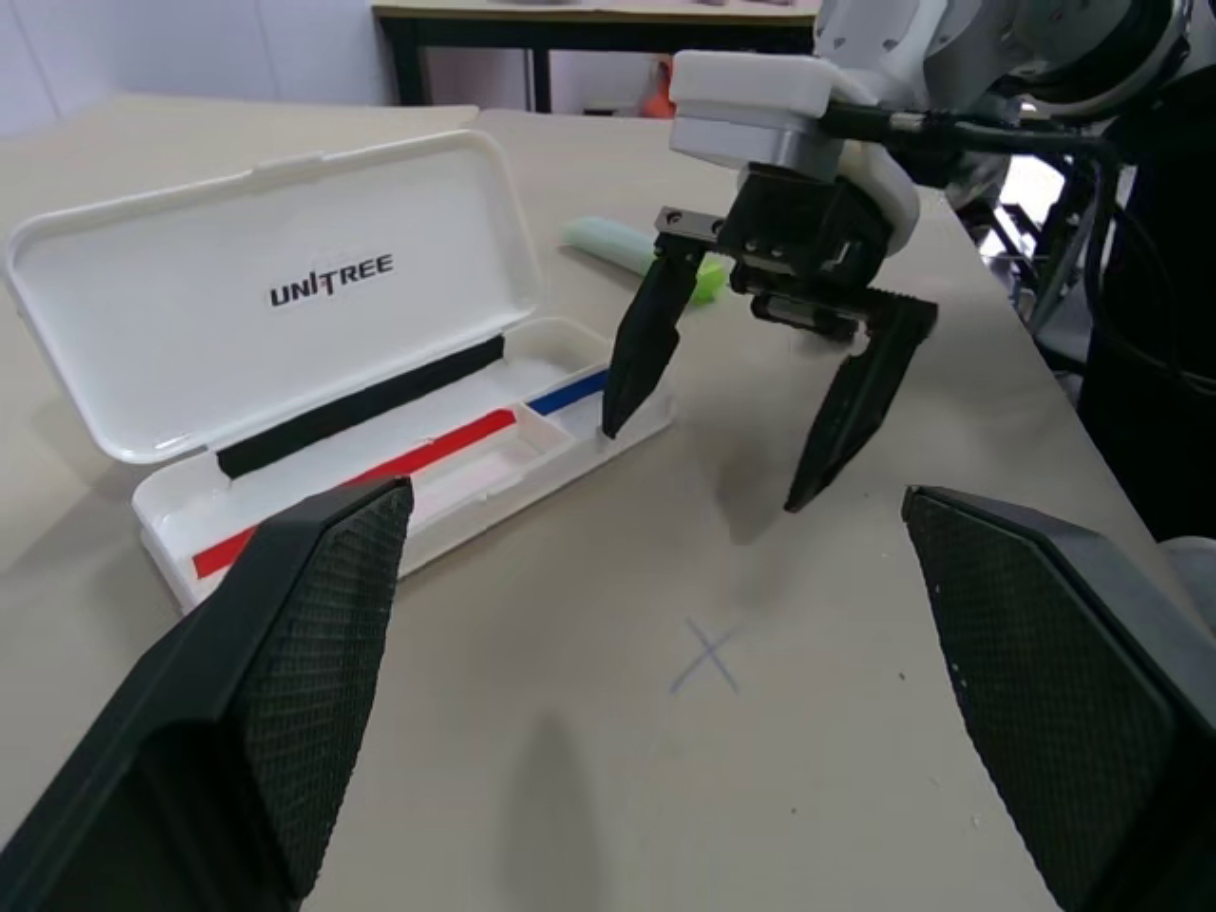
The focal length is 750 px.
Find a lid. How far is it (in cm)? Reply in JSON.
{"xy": [209, 312], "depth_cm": 24.8}
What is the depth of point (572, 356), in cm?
33.1
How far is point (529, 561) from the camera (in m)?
0.232
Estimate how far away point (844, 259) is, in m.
0.234
